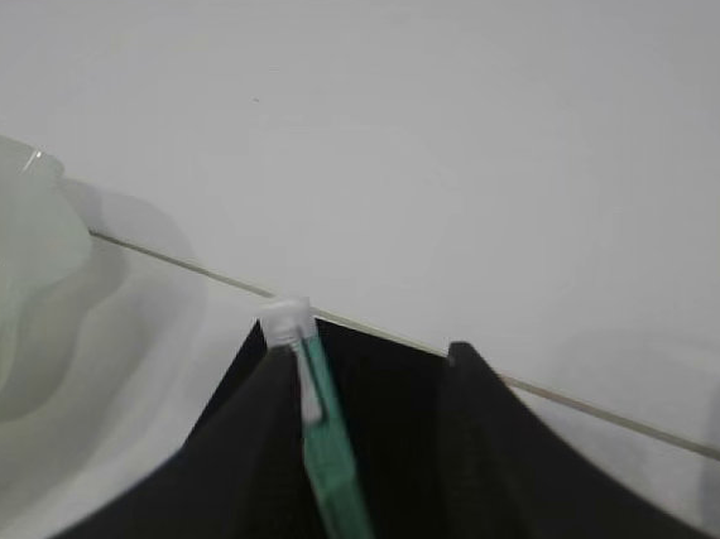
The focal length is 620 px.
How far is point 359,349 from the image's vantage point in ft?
0.601

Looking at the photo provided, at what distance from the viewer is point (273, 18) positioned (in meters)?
0.543

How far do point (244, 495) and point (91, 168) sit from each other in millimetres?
369

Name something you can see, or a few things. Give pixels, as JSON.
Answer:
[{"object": "green pen", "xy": [329, 450]}]

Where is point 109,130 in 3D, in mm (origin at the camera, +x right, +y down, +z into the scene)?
(-170, -95, 422)

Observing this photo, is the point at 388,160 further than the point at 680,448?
Yes

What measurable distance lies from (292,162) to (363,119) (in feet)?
0.228

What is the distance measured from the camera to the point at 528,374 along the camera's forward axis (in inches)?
11.58

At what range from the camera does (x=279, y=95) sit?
1.500 feet

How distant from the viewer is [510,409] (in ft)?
0.303

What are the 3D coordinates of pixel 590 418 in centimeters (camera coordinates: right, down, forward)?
(10.2, 6.6, 27.9)

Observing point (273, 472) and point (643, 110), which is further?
point (643, 110)

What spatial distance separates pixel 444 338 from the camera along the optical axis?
1.008ft

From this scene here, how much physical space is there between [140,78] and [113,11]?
12.2 centimetres

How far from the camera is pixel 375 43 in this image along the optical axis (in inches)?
20.25

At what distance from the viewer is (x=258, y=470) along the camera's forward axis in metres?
0.079

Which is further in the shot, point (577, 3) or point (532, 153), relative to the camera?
point (577, 3)
